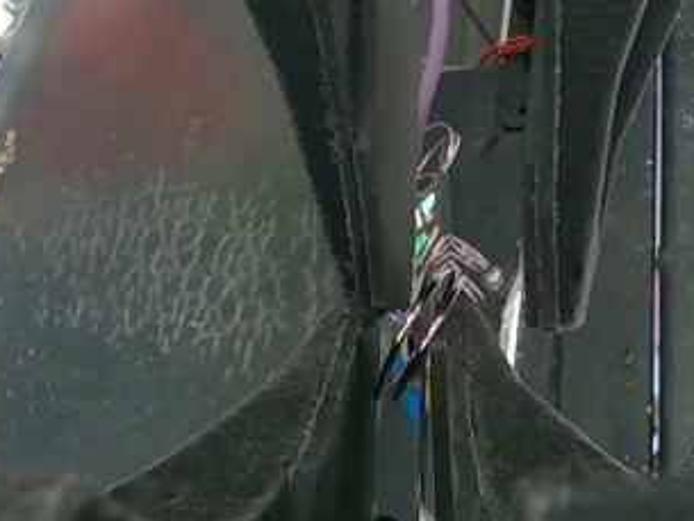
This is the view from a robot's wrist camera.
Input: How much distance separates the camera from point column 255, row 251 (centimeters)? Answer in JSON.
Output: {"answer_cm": 50.4}
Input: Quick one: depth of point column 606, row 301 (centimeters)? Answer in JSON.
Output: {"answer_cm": 39.7}
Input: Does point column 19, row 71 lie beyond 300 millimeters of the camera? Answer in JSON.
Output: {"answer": true}
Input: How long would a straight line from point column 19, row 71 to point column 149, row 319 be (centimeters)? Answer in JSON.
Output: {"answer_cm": 29.7}
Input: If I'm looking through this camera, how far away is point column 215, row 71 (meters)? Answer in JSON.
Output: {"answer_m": 0.598}
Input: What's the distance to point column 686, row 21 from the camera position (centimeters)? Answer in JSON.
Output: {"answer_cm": 45.3}
